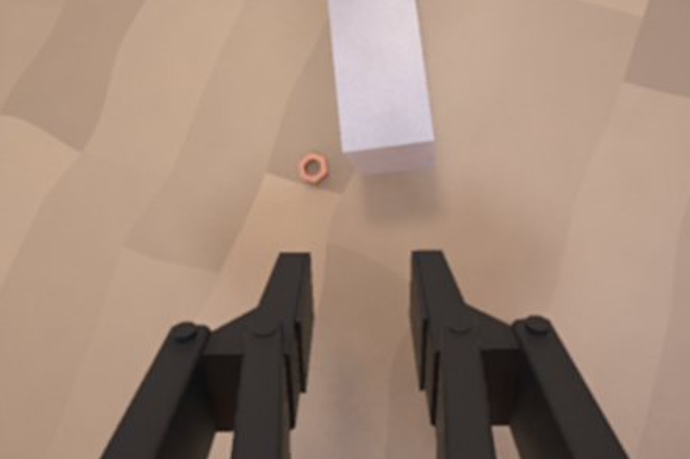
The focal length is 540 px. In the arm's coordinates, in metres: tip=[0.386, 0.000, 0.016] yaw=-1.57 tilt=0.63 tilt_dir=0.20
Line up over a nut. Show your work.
Nut: at (307, 162)
Going straight down, the gripper lands at: (383, 282)
Gap right in the picture ≈ -0.026 m
Gap up in the picture ≈ 0.043 m
Picture right, in the arm's axes = (cos(yaw), sin(yaw)) = (cos(-1.57), sin(-1.57)) = (0.001, -1.000)
Picture up, in the arm's axes = (-sin(yaw), cos(yaw)) = (1.000, 0.001)
Move = gap right * picture right + gap up * picture up = -0.026 * (0.001, -1.000) + 0.043 * (1.000, 0.001) = (0.043, 0.026) m
Target = tip + move = (0.386, 0.000) + (0.043, 0.026) = (0.429, 0.026) m
Distance to move = sqrt(0.043^2 + 0.026^2) = 0.050 m
Lined up to begin with (within 0.02 m)? 0.050 >= 0.02, so no
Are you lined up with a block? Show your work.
Block: at (377, 44)
Going straight down, the gripper lands at: (383, 282)
Gap right in the picture ≈ 0.004 m
Gap up in the picture ≈ 0.072 m
Picture right, in the arm's axes = (cos(yaw), sin(yaw)) = (cos(-1.57), sin(-1.57)) = (0.001, -1.000)
Picture up, in the arm's axes = (-sin(yaw), cos(yaw)) = (1.000, 0.001)
Move = gap right * picture right + gap up * picture up = 0.004 * (0.001, -1.000) + 0.072 * (1.000, 0.001) = (0.072, -0.004) m
Target = tip + move = (0.386, 0.000) + (0.072, -0.004) = (0.458, -0.004) m
Distance to move = sqrt(0.072^2 + (-0.004)^2) = 0.072 m
Lined up (within 0.02 m)? 0.072 >= 0.02, so no
